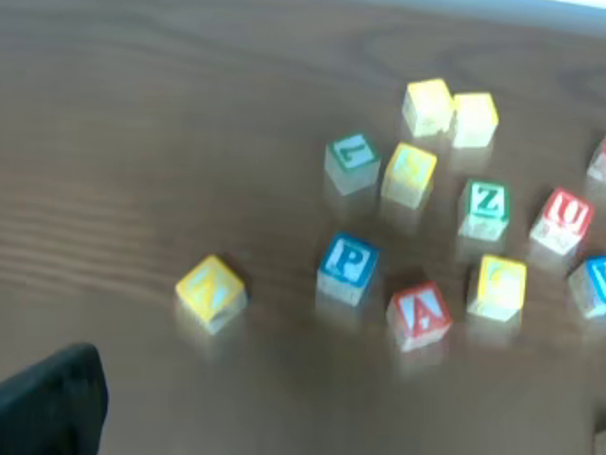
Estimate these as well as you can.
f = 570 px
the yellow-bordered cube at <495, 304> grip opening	0.03 m
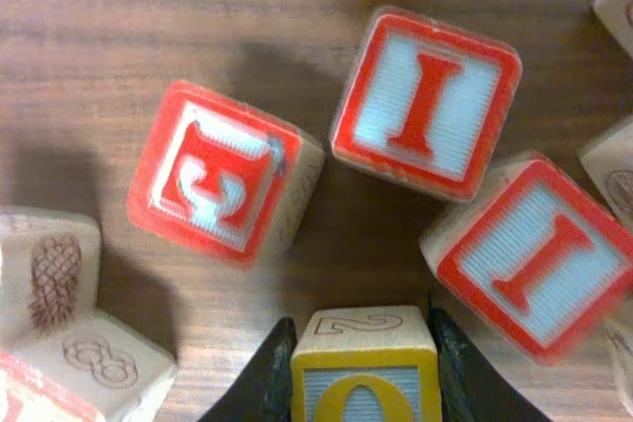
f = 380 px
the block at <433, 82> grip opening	0.03 m
